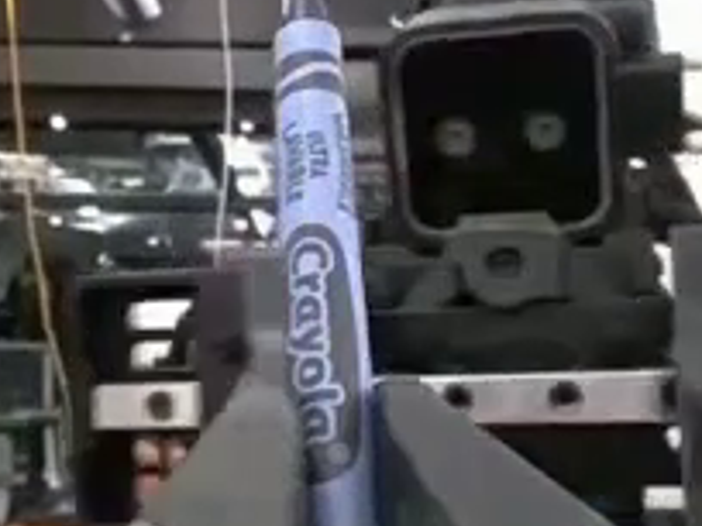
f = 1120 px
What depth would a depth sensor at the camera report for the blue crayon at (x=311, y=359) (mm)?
Approx. 111 mm
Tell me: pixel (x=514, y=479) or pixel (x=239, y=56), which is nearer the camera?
Pixel (x=514, y=479)
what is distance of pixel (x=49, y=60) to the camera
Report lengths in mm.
Approx. 4827 mm
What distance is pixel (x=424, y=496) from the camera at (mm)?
Approx. 82 mm
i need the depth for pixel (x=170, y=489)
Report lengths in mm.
Approx. 80 mm
